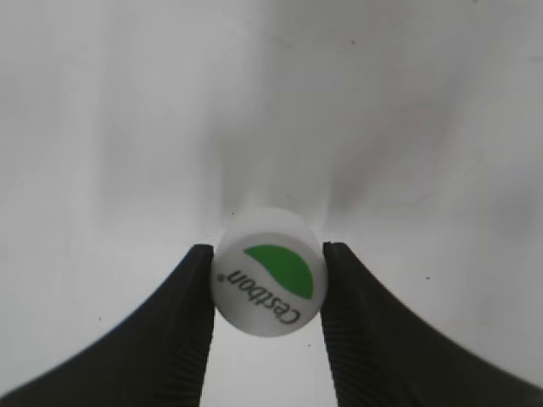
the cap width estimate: 2.9 centimetres.
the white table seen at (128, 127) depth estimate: 13.5 centimetres.
